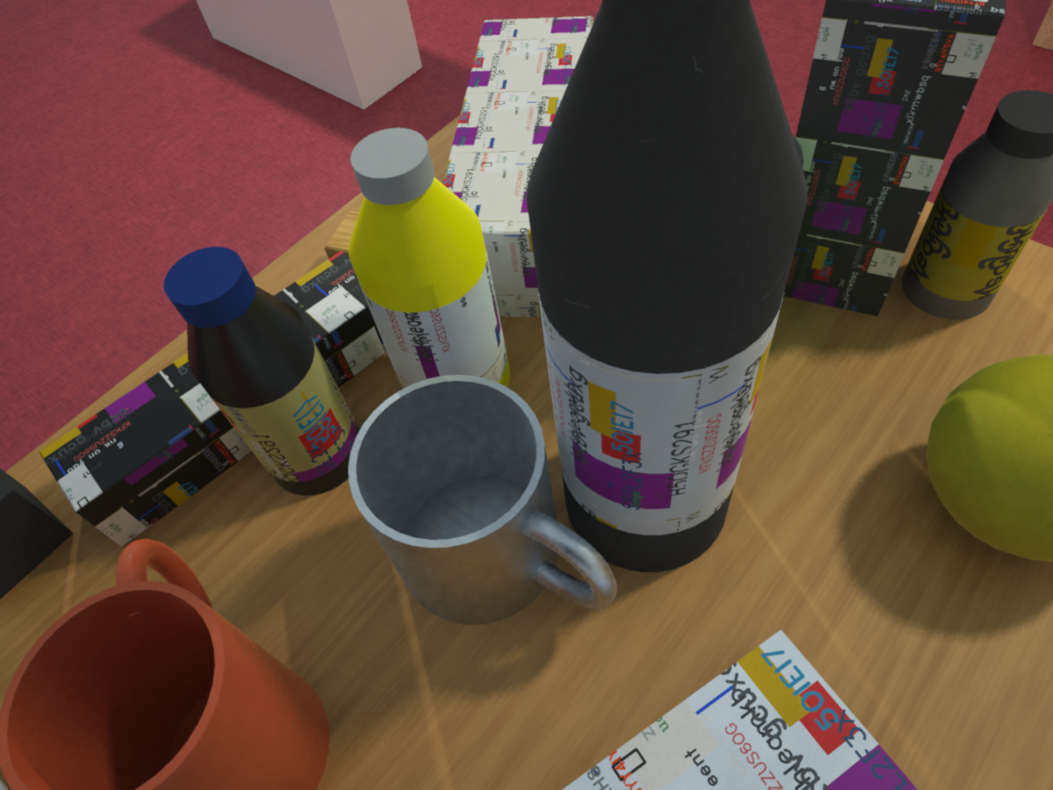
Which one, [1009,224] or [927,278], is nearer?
[1009,224]

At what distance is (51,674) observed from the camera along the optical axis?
24.7 cm

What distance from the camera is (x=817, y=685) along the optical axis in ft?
0.94

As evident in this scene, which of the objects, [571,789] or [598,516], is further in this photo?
[598,516]

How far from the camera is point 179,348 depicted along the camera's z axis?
0.45 m

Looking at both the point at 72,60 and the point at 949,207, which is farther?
the point at 72,60

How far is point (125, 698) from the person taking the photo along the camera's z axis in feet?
0.93

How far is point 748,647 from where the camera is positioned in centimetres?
31.8

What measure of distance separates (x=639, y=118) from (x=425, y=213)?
0.486 ft

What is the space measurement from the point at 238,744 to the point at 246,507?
15.8cm

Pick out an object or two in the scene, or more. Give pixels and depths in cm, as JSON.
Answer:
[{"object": "mug", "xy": [154, 693], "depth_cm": 29.7}]

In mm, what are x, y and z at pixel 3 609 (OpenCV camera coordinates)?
(-249, 102, 362)

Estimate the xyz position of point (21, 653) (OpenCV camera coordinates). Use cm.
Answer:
(-23.1, 11.8, 34.9)

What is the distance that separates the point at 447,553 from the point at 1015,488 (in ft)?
0.69

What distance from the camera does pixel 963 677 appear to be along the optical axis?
303mm

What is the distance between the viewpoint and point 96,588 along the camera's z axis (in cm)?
36.4

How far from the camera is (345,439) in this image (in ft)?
1.21

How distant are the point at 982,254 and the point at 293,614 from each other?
1.195 ft
